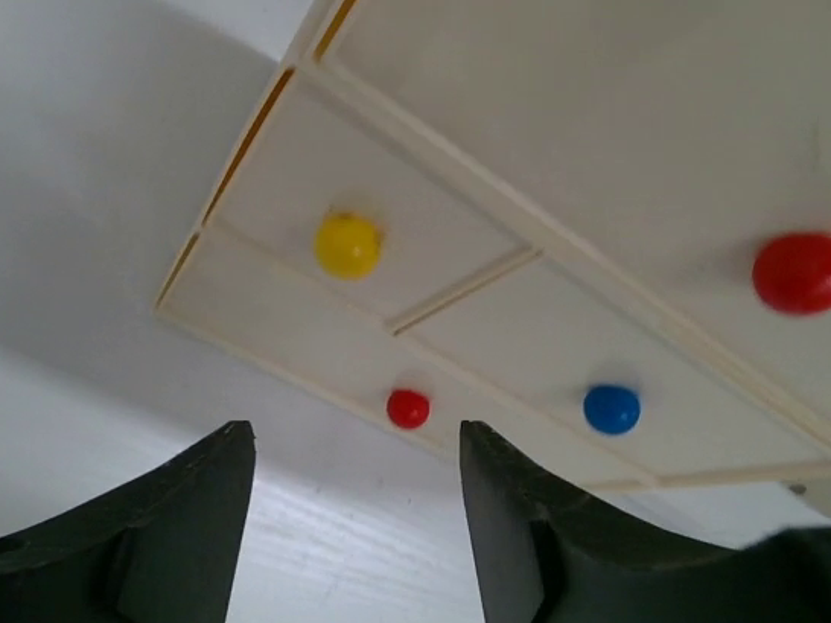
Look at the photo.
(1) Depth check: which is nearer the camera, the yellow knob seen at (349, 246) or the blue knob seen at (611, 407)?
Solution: The yellow knob
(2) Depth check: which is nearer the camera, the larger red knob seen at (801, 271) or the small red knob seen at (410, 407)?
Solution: The larger red knob
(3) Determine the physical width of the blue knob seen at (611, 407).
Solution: 1.9 cm
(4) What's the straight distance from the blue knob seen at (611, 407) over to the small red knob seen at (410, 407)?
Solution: 8.4 cm
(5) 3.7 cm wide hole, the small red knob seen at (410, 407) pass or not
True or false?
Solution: True
